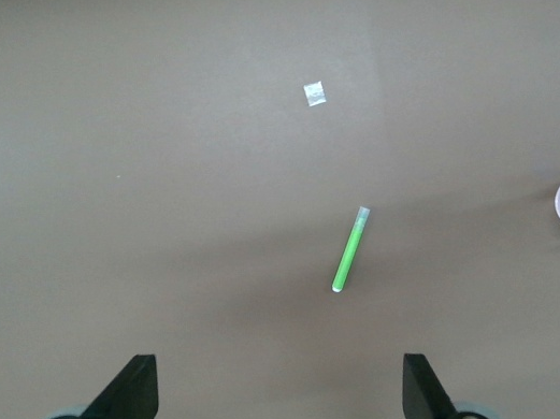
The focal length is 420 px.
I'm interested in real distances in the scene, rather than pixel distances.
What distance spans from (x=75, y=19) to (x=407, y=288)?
599 millimetres

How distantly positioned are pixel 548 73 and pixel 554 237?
24.0 cm

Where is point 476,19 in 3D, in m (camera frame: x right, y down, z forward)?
(0.267, -0.258, 0.543)

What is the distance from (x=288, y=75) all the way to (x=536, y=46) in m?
0.345

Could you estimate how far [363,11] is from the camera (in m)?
0.548

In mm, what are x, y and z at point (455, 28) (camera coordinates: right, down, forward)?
(238, -247, 546)

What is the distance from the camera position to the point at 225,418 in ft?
2.214

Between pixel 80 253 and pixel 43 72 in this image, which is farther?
pixel 80 253

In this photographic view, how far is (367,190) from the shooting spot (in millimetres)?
594

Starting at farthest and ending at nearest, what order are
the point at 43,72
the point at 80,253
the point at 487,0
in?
the point at 80,253 → the point at 43,72 → the point at 487,0

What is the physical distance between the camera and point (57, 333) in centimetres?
65.8

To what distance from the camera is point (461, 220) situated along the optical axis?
59.6 cm

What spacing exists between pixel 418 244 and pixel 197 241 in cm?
32.6

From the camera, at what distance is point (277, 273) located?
62.4cm

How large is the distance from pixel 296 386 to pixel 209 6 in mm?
571

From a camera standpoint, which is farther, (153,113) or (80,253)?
(80,253)

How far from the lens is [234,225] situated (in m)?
0.613

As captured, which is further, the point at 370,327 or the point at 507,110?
the point at 370,327

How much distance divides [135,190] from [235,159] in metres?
0.151

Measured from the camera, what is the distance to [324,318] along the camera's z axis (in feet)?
2.082

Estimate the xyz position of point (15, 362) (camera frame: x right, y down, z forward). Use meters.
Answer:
(-0.408, 0.237, 0.671)

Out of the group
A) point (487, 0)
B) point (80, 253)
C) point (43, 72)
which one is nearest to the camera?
point (487, 0)

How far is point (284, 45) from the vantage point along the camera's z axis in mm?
561
